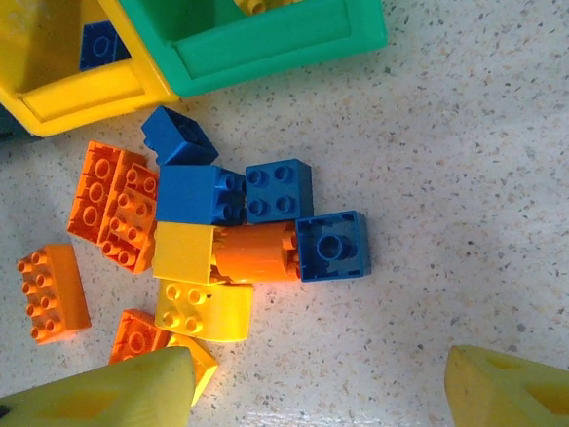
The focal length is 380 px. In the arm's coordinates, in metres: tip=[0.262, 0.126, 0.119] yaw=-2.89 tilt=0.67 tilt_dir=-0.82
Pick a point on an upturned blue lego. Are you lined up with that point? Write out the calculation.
Upturned blue lego: pixel (333, 246)
Where the gripper would land, going straight down: (395, 314)
Offset right in the image ≈ -0.025 m
Offset up in the image ≈ 0.034 m
Image right, in the arm's axes = (cos(yaw), sin(yaw)) = (cos(-2.89), sin(-2.89)) = (-0.969, -0.249)
Image up, in the arm's axes = (-sin(yaw), cos(yaw)) = (0.249, -0.969)
Move = offset right × image right + offset up × image up = -0.025 × (-0.969, -0.249) + 0.034 × (0.249, -0.969) = (0.033, -0.027) m
Target = tip + move = (0.262, 0.126) + (0.033, -0.027) = (0.295, 0.099) m
Length of the move = √(0.033² + (-0.027)²) = 0.043 m
Lined up (within 0.02 m)? 0.043 ≥ 0.02, so no
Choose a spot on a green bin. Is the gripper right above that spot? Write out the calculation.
Green bin: pixel (263, 40)
Where the gripper would land, going straight down: (395, 314)
Offset right in the image ≈ -0.051 m
Offset up in the image ≈ 0.135 m
Image right, in the arm's axes = (cos(yaw), sin(yaw)) = (cos(-2.89), sin(-2.89)) = (-0.969, -0.249)
Image up, in the arm's axes = (-sin(yaw), cos(yaw)) = (0.249, -0.969)
Move = offset right × image right + offset up × image up = -0.051 × (-0.969, -0.249) + 0.135 × (0.249, -0.969) = (0.083, -0.118) m
Target = tip + move = (0.262, 0.126) + (0.083, -0.118) = (0.345, 0.008) m
Length of the move = √(0.083² + (-0.118)²) = 0.144 m
Lined up (within 0.02 m)? 0.144 ≥ 0.02, so no
